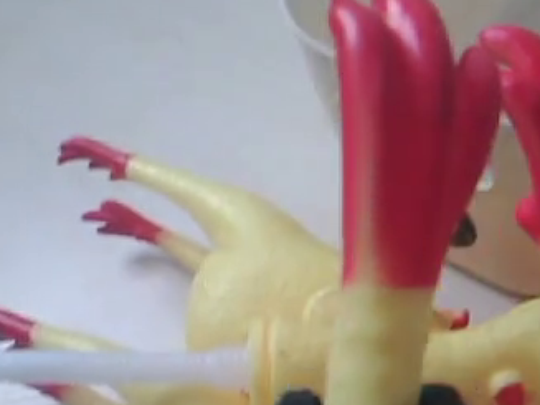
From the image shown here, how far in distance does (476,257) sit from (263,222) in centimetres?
10.5

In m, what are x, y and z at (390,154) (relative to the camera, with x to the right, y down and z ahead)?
(0.015, -0.006, 0.102)

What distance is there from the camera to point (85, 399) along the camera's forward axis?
1.341ft

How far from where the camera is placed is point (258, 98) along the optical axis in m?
0.525

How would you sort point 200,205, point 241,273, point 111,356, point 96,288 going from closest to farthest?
point 111,356, point 241,273, point 200,205, point 96,288

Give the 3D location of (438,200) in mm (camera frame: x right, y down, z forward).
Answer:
(22, 0, 103)

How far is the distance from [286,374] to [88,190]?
0.859 feet

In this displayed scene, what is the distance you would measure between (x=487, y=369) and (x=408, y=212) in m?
0.211

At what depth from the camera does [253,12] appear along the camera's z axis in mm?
574

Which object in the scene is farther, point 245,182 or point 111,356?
point 245,182

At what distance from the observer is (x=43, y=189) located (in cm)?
52.8

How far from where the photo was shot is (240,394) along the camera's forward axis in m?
0.315

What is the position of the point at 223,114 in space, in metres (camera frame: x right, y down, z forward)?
(-0.029, -0.055, 0.525)

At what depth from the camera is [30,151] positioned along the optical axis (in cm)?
55.2

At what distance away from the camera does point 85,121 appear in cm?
55.5

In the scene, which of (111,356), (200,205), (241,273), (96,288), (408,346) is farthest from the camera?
(96,288)

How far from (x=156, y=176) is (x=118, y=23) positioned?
245mm

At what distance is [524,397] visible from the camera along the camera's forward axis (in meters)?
0.294

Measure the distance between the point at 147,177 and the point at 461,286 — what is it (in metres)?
0.166

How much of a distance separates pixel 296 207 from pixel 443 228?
1.188 feet

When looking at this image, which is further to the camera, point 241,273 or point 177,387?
point 241,273

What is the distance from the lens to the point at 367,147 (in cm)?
10.3

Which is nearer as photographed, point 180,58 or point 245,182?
point 245,182
